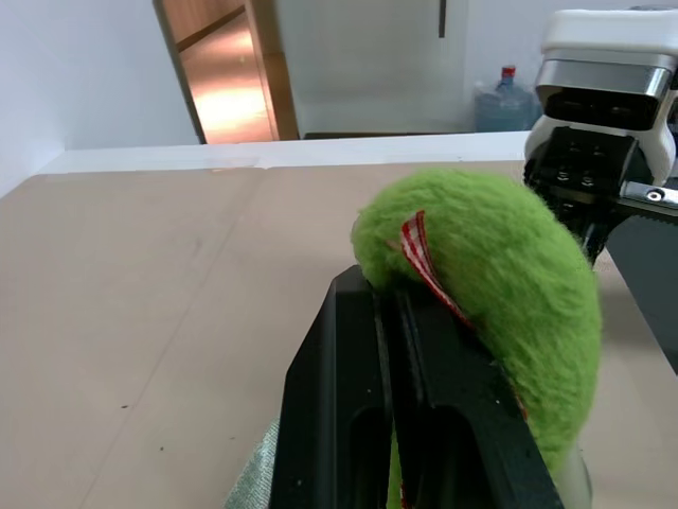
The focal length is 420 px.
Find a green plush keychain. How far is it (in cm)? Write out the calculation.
Position in the image: (497, 285)
Endpoints: (398, 181), (596, 387)
Size in the image = sqrt((596 - 398)^2 + (387 - 181)^2) = 286 px
Real size ≈ 5.0 cm
Distance from the camera = focal length * real size / size in the image = 420 * 5.0 / 286 = 7.3 cm
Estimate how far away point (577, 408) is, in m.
0.070
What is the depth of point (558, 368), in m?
0.067
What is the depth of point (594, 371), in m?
0.071
